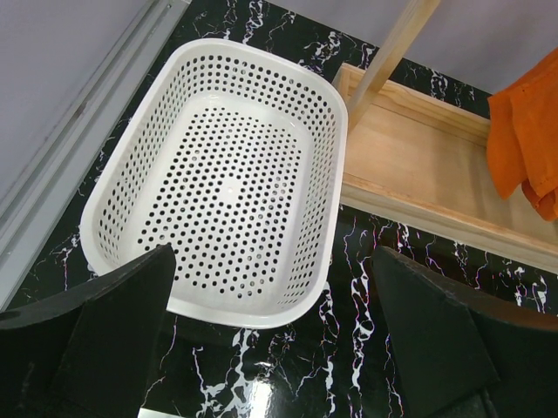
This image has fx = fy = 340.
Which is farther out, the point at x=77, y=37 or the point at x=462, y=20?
For the point at x=77, y=37 versus the point at x=462, y=20, the deeper object is the point at x=462, y=20.

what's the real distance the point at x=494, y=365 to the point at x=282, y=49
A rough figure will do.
Taking depth into account, the point at x=494, y=365 and the point at x=282, y=49 are 64 cm apart.

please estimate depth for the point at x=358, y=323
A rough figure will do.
In camera coordinates, the point at x=358, y=323 has a depth of 43 cm.

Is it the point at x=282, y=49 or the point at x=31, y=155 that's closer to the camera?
Checking the point at x=282, y=49 against the point at x=31, y=155, the one with less depth is the point at x=31, y=155.

